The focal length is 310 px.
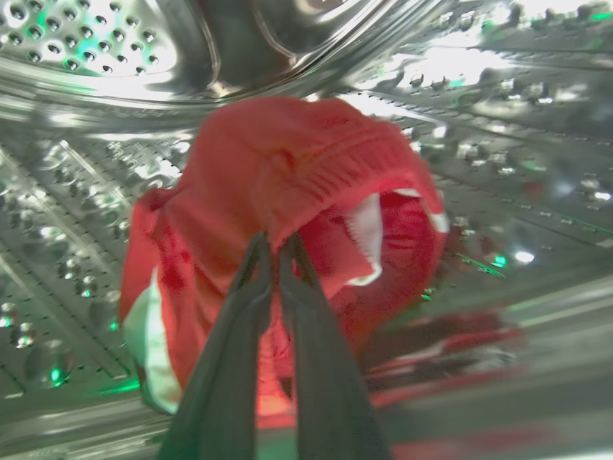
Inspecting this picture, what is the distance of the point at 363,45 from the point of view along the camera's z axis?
0.920 ft

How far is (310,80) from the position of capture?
0.991ft

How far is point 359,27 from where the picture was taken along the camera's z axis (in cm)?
27.1

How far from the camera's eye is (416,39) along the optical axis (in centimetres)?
26.9

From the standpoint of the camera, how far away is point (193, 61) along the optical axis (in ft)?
0.886

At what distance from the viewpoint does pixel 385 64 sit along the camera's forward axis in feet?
0.931

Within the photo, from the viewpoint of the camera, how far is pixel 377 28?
0.887ft
